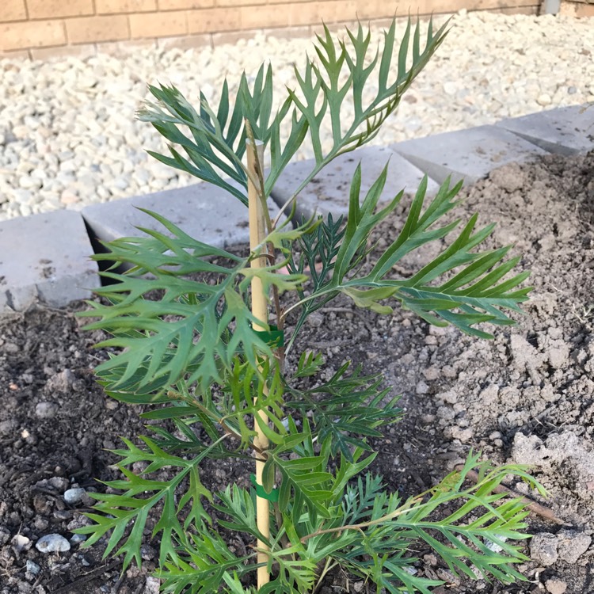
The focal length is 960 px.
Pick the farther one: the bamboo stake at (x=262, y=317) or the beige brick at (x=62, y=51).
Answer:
beige brick
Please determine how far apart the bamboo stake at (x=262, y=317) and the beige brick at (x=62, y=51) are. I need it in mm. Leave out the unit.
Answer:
2301
